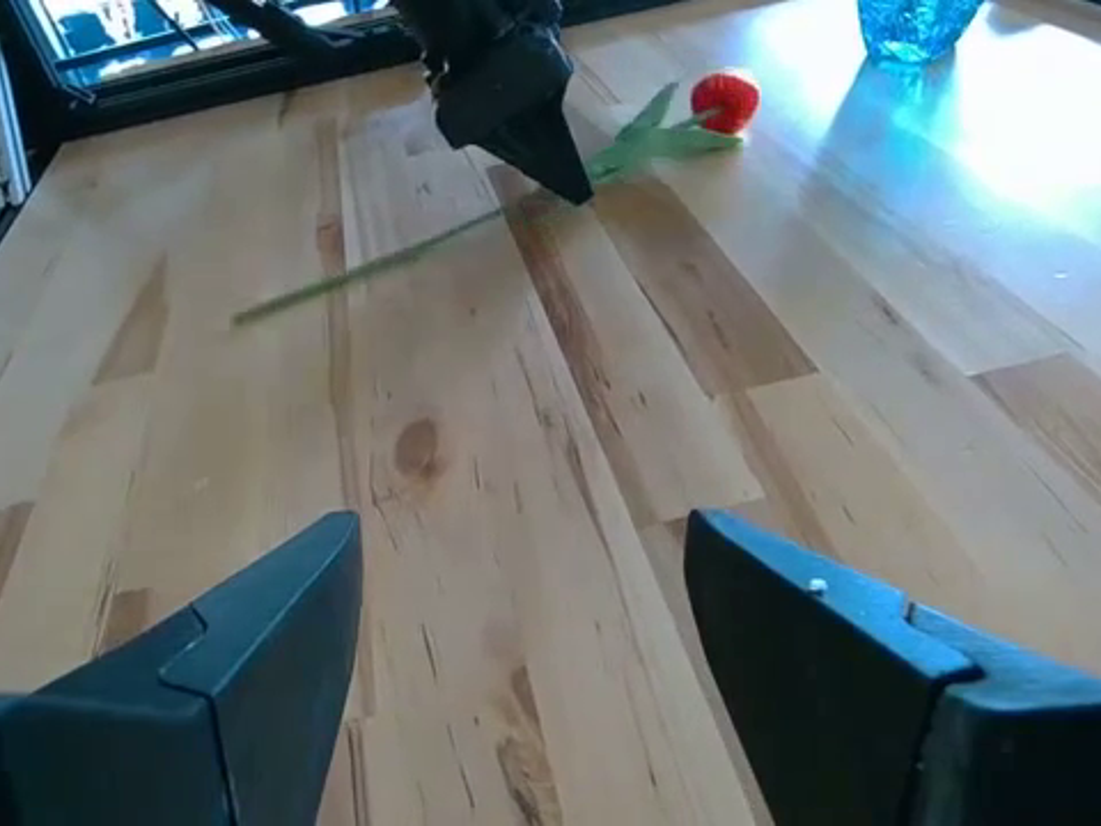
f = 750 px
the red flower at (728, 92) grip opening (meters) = 0.036
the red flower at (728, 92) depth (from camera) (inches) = 16.3
